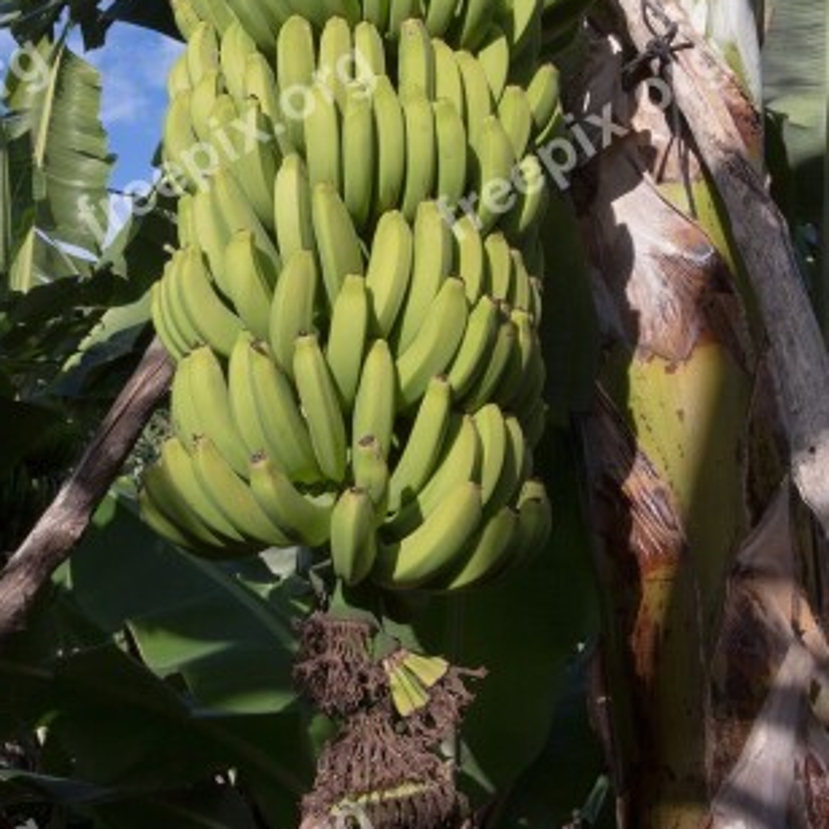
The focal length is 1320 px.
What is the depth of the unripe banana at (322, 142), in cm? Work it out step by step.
Opposite edges: (320, 84), (322, 182)
Physical span ≈ 9.0 cm
Apparent span = sqrt((322 - 320)^2 + (182 - 84)^2) = 98 px
Depth = focal length * physical span / apparent span = 1320 * 9.0 / 98 = 121.2 cm
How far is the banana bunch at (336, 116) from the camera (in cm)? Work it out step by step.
Opposite edges: (166, 111), (557, 124)
Physical span ≈ 37.0 cm
Apparent span = sqrt((557 - 166)^2 + (124 - 111)^2) = 391 px
Depth = focal length * physical span / apparent span = 1320 * 37.0 / 391 = 124.9 cm
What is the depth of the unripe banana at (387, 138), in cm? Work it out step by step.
Opposite edges: (385, 78), (384, 212)
Physical span ≈ 12.4 cm
Apparent span = sqrt((385 - 384)^2 + (212 - 78)^2) = 134 px
Depth = focal length * physical span / apparent span = 1320 * 12.4 / 134 = 122.1 cm
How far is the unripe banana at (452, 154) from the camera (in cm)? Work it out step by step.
Opposite edges: (448, 102), (452, 208)
Physical span ≈ 9.7 cm
Apparent span = sqrt((452 - 448)^2 + (208 - 102)^2) = 106 px
Depth = focal length * physical span / apparent span = 1320 * 9.7 / 106 = 120.8 cm
